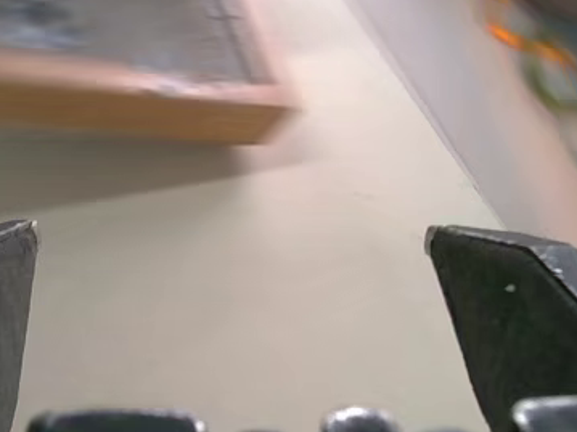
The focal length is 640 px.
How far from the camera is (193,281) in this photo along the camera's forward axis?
187mm

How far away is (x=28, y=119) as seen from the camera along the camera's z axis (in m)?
0.173

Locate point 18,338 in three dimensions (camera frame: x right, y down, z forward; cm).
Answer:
(-3.9, 1.8, 8.8)

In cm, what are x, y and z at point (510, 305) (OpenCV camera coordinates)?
(2.8, 1.1, 8.5)

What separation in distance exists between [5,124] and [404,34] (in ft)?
0.680

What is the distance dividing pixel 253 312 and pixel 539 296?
0.120 metres

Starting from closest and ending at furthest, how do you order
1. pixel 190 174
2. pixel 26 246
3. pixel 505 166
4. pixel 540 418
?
pixel 540 418, pixel 26 246, pixel 190 174, pixel 505 166

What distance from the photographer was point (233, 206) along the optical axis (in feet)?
0.689

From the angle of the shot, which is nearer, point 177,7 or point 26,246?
point 26,246

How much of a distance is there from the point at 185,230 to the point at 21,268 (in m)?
0.105

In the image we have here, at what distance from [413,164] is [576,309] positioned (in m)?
0.197

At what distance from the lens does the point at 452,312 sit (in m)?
0.105

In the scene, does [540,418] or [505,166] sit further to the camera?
[505,166]

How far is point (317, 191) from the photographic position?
23.1cm

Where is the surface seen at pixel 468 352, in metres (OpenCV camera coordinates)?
(0.026, 0.020, 0.098)

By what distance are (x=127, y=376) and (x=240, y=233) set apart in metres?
0.063

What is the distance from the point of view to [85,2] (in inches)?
7.97

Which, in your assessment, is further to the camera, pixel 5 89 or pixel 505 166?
pixel 505 166

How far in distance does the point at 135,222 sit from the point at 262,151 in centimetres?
6.0

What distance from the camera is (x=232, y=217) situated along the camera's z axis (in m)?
0.207

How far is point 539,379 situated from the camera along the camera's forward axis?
79mm

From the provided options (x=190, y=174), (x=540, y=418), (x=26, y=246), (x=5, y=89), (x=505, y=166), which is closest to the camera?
(x=540, y=418)

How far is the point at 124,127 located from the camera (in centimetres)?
19.2
